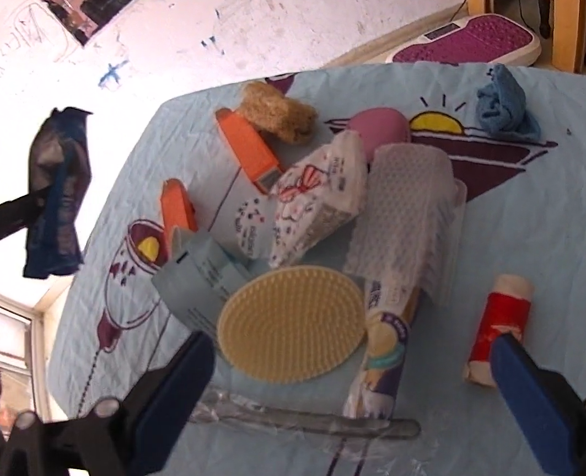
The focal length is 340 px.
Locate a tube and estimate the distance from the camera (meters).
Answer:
[382,354], 0.113 meters

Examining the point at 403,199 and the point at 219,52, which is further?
the point at 219,52

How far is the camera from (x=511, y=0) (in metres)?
1.16

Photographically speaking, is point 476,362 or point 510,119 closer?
point 476,362

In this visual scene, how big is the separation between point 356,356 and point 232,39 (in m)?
1.33

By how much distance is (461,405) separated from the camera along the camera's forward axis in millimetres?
133

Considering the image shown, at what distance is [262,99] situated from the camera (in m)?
0.24

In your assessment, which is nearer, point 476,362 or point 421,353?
point 476,362

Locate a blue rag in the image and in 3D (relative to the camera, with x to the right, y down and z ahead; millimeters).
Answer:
[504, 103], at (122, -82, 163)

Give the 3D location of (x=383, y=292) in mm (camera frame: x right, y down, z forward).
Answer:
(37, 23, 137)

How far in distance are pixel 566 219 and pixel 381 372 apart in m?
0.14

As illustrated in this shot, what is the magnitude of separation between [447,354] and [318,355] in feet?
0.21

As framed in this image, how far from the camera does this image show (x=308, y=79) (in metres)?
0.29

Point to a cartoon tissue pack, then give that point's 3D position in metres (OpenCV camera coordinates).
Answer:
(324, 194), at (0.014, -0.019, 0.152)

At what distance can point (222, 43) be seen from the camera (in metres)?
1.16

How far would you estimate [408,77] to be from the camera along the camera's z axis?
236 millimetres

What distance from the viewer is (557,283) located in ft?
0.44

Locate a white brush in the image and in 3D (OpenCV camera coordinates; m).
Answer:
(407, 217), at (0.050, -0.009, 0.144)

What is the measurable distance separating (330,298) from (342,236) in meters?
0.05

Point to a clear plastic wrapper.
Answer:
(302, 421)

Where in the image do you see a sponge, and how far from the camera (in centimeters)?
(280, 112), 21.7 centimeters

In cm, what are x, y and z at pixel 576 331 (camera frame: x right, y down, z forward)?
(13.7, 4.7, 11.9)

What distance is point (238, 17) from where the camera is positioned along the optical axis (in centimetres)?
109.8
